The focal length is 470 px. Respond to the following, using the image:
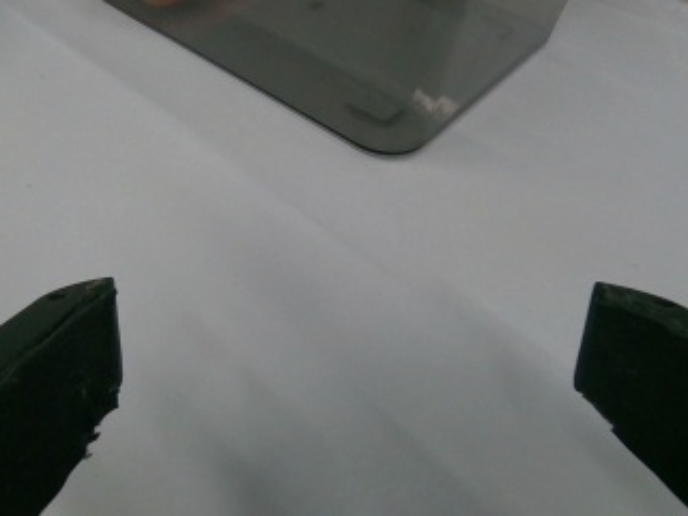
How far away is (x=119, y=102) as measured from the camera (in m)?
0.203

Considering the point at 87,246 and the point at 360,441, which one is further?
the point at 87,246

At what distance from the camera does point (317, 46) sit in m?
0.244

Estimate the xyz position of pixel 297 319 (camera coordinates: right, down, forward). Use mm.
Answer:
(-15, 20, 148)

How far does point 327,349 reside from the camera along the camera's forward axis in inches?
5.65

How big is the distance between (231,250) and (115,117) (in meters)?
0.093

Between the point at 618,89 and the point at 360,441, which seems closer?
the point at 360,441

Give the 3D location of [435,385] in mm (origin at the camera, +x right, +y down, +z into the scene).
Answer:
(26, 38, 141)

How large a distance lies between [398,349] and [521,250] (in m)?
0.064

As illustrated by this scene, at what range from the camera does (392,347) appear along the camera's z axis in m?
0.147

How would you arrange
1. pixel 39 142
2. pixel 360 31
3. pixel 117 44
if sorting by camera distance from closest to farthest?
1. pixel 39 142
2. pixel 117 44
3. pixel 360 31

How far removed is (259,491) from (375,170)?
126 millimetres

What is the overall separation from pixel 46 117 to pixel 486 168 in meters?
0.192

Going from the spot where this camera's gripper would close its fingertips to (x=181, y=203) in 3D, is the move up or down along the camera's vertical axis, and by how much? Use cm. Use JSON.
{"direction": "up", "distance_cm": 2.7}

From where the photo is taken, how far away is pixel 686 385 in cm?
7.3

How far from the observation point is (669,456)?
0.077 meters

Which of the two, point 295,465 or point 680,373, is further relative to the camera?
point 295,465

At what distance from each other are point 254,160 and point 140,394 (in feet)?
0.335

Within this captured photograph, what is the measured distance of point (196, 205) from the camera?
0.563 feet

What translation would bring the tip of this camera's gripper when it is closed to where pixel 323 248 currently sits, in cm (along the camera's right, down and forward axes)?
(-0.6, -1.0, 5.4)

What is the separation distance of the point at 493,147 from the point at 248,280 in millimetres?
125

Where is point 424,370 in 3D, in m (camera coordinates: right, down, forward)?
(0.024, 0.034, 0.143)

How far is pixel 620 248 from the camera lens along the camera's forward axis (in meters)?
0.183

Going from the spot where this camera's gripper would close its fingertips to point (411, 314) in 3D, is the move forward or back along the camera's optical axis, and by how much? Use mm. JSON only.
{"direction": "forward", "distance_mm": 42}

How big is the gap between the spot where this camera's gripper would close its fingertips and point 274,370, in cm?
4.1

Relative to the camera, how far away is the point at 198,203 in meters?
0.173

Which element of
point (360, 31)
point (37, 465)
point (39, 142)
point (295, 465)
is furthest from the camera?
point (360, 31)
